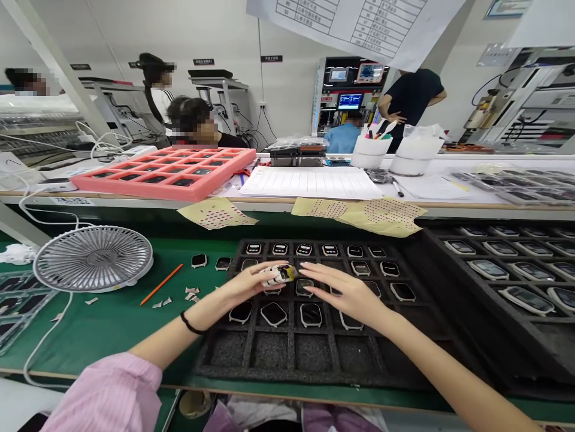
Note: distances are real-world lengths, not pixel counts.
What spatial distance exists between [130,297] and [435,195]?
73.8 centimetres

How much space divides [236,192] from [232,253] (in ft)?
0.85

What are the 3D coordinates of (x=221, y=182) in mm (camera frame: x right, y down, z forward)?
(-158, -105, 450)

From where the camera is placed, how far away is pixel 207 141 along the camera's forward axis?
988 millimetres

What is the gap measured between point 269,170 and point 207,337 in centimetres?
50.3

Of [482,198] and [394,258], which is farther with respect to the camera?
[394,258]

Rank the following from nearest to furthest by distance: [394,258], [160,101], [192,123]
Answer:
[394,258] → [192,123] → [160,101]

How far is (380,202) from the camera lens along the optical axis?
391 millimetres

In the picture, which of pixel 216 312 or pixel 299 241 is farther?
pixel 299 241

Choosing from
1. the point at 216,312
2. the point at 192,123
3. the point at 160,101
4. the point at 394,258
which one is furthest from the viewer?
the point at 160,101

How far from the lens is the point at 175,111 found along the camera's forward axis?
2.936 feet

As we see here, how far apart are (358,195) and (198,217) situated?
0.37 metres

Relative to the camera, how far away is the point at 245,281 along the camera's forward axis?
319 millimetres

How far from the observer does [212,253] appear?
551 mm

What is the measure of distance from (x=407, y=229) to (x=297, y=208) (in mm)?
267

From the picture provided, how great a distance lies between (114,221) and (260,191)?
4.192 ft

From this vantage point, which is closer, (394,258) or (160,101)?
(394,258)

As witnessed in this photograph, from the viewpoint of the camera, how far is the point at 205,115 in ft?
3.10

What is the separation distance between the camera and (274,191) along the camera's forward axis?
1.356 feet

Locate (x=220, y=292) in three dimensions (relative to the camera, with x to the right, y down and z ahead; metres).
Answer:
(-0.112, 0.172, 0.315)

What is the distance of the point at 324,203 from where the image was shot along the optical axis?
400mm

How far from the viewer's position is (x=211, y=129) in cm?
103.0

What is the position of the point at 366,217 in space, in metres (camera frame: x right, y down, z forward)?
(0.174, 0.003, 0.427)
